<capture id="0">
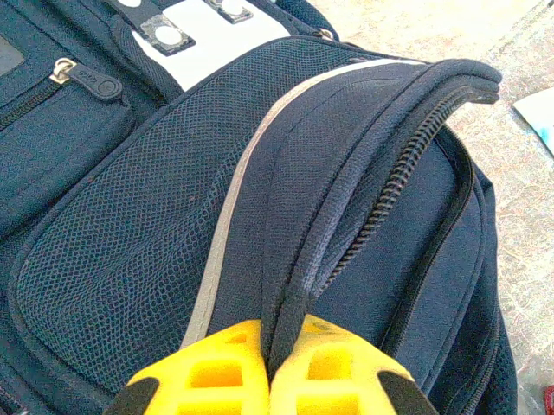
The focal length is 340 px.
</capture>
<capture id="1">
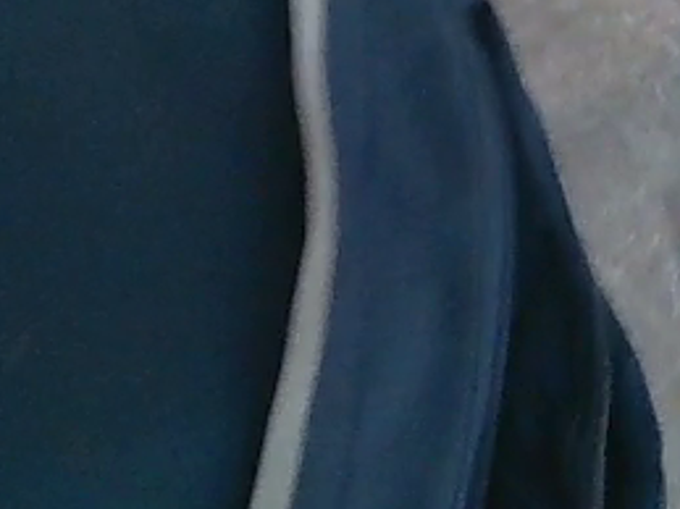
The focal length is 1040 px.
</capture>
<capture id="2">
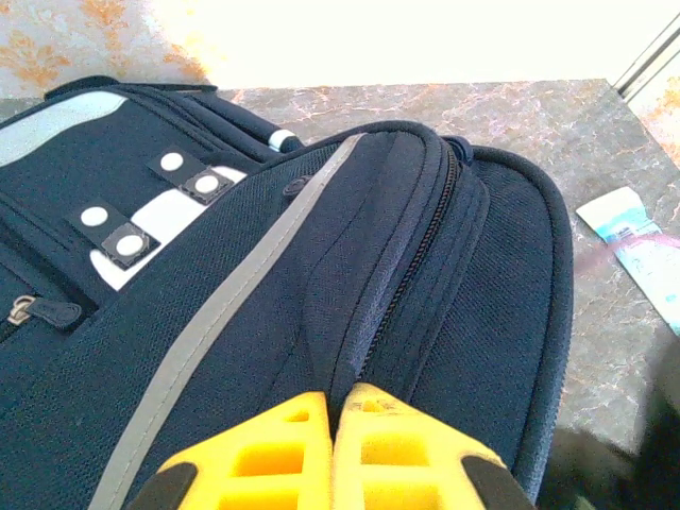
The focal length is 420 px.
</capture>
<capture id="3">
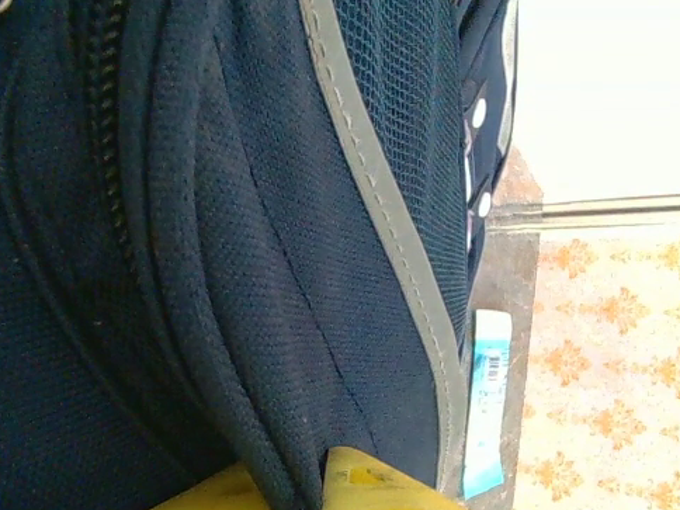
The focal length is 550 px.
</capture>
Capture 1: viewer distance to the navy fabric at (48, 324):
20.9 centimeters
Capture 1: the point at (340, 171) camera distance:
24.8 centimeters
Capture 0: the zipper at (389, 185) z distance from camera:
7.7 centimeters
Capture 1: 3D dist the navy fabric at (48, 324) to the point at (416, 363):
9.0 centimeters
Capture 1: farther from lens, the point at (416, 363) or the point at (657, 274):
the point at (657, 274)
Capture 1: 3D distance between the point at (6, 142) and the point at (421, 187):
10.5 centimeters
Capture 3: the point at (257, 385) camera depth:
6.1 centimeters
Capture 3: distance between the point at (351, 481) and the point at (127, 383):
3.5 centimeters
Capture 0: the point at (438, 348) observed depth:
17.6 centimeters
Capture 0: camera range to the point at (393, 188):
7.7 centimeters
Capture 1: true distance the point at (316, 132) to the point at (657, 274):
23.8 centimeters
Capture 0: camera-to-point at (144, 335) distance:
12.7 centimeters
